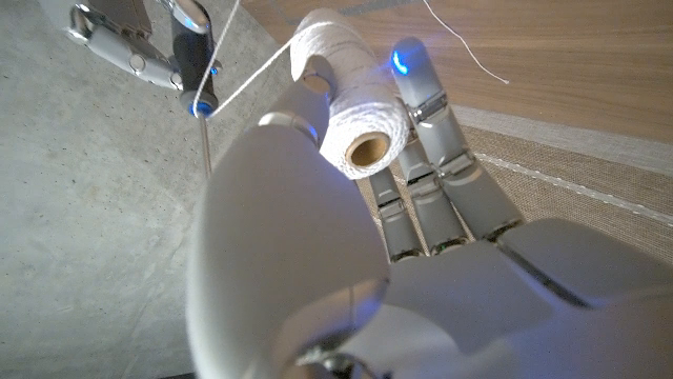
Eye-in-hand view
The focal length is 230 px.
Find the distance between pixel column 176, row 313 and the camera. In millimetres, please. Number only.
1035
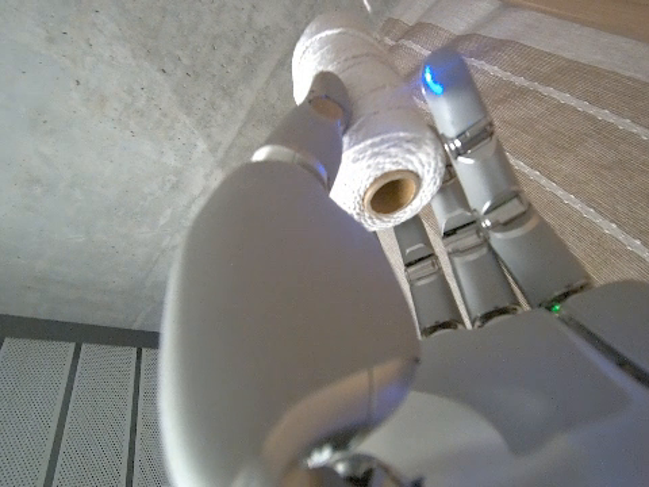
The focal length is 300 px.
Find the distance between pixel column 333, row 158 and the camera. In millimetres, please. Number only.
95
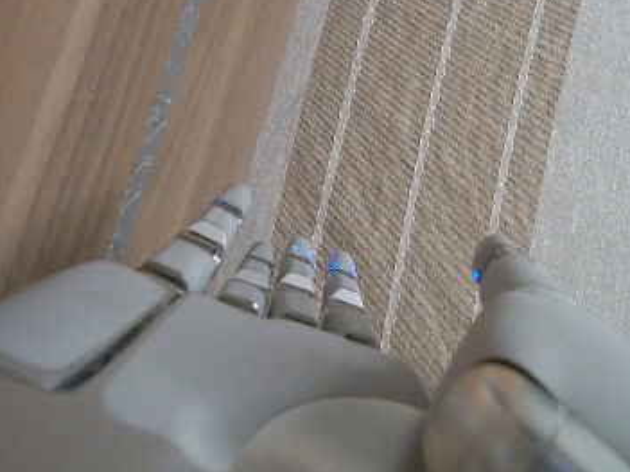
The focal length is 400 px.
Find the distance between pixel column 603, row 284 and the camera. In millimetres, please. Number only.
471
